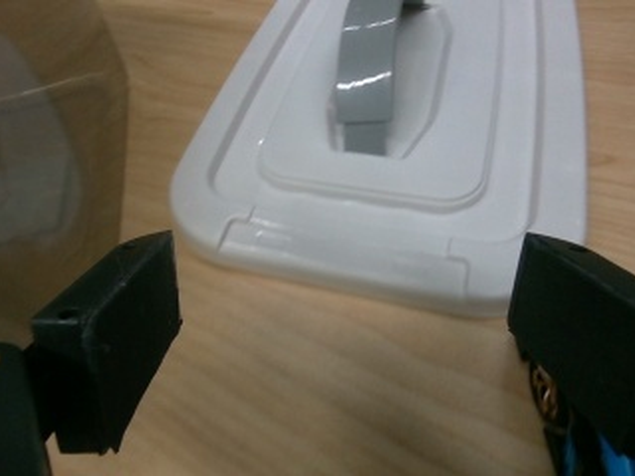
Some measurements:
From the point at (x=243, y=312), how far is the white lid near (x=397, y=169)? (Unit: m) Use a full sentence.
The direct distance between the point at (x=243, y=312) and the white lid near (x=397, y=169) works out to 0.09 metres.
If you measured from the camera, how much farther would the point at (x=241, y=274) be than the point at (x=137, y=338)? (Unit: m) Use a full sentence.
The point at (x=241, y=274) sits deeper in the scene than the point at (x=137, y=338), by 0.10 metres.
please estimate depth for the white lid near (x=397, y=169)
(Unit: m) Use a full sentence.
The distance from the camera to the white lid near (x=397, y=169) is 0.18 metres.
What distance separates the point at (x=489, y=147) from the camera? (Unit: m) Use a full sentence.
The point at (x=489, y=147) has a depth from the camera of 0.18 metres.
How far away does the point at (x=451, y=131) sit from the point where this was shot? (Unit: m) Use a full sentence.
The point at (x=451, y=131) appears at a camera distance of 0.19 metres.
camera to the point at (x=149, y=104) distance pls
(Unit: m) Use a full sentence.
The distance from the camera to the point at (x=149, y=104) comes out to 0.24 metres.
